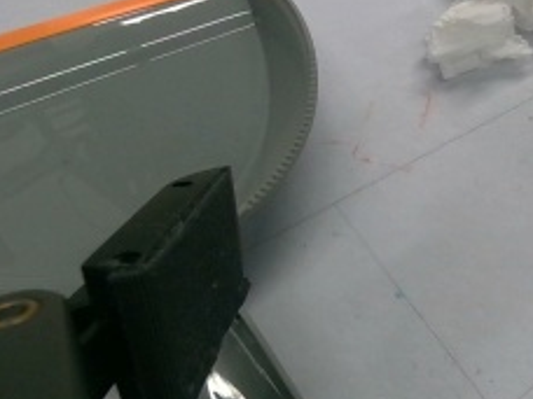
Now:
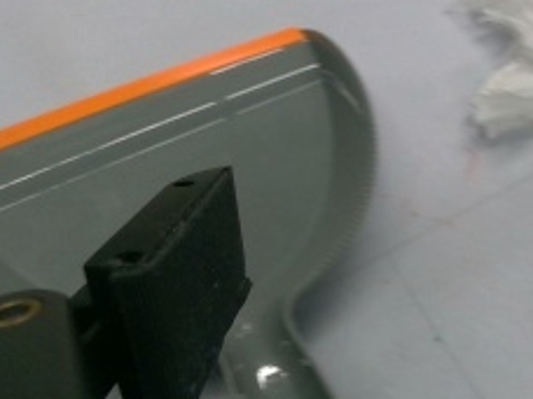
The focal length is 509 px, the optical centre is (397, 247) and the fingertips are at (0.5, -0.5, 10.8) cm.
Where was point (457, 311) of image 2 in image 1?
[420, 263]
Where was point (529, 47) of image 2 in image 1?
out of view
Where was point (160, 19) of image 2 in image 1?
out of view
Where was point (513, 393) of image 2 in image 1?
[492, 351]
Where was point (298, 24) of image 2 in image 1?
out of view
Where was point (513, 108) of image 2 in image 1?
[470, 40]
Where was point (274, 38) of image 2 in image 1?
out of view
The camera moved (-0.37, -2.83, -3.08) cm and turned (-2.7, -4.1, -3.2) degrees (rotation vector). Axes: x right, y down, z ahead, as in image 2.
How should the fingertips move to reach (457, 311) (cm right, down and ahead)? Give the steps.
In image 1: (420, 263)
Lens distortion: small
Corrected for the turn = (420, 263) rotated by (2.7, 4.1, 3.2) degrees = (456, 241)
Parallax in y = 241 - 311 = -70 px
Pixels from centre = 241 - 247 = -6 px
Depth = (focal length * move down - pixels from centre * move ahead) / parallax = (509 * (-2.83) - (-6) * (-3.08)) / (-70) = (-1440.47 - 18.48) / (-70) = -1458.95 / (-70) = 20.8 cm
Right of the camera = (x - centre x) * depth / focal length = (457 - 397) * 20.8 / 509 = 2.5 cm
Down from the camera = (y - centre y) * depth / focal length = (311 - 247) * 20.8 / 509 = 2.6 cm
Offset = (right, down, depth) - fingertips = (2.5, 2.6, 20.8) - (0.5, -0.5, 10.8) = (2.0, 3.1, 10.0) cm
Between the fingers? no
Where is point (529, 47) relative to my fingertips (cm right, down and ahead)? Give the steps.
In image 1: out of view, so can't triangulate
Depth by eye ~ 23.2 cm
Right of the camera = (x - centre x) * depth / focal length = (529 - 397) * 23.2 / 509 = 6.0 cm
Down from the camera = (y - centre y) * depth / focal length = (47 - 247) * 23.2 / 509 = -9.1 cm
Offset = (right, down, depth) - fingertips = (6.0, -9.1, 23.2) - (0.5, -0.5, 10.8) = (5.5, -8.6, 12.4) cm
Between the fingers? no
